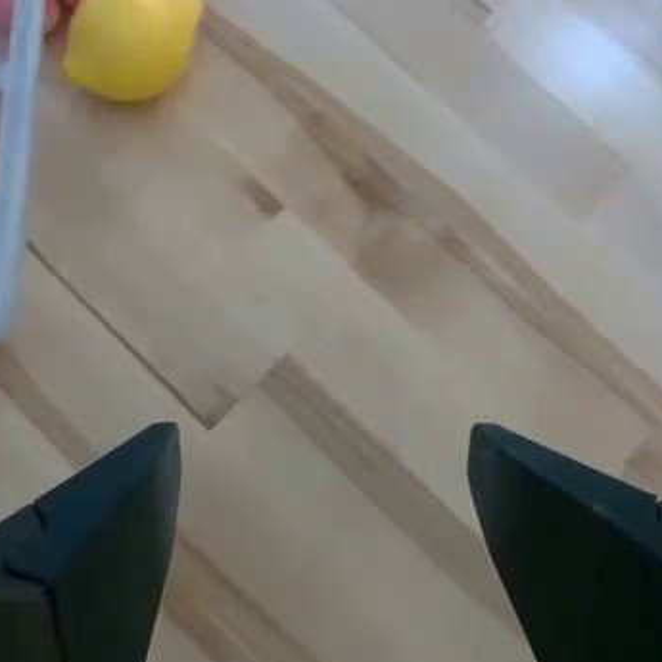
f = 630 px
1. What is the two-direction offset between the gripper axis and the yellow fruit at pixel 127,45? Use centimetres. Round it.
7cm left, then 8cm up
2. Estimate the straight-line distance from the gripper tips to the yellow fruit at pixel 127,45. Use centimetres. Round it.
20cm
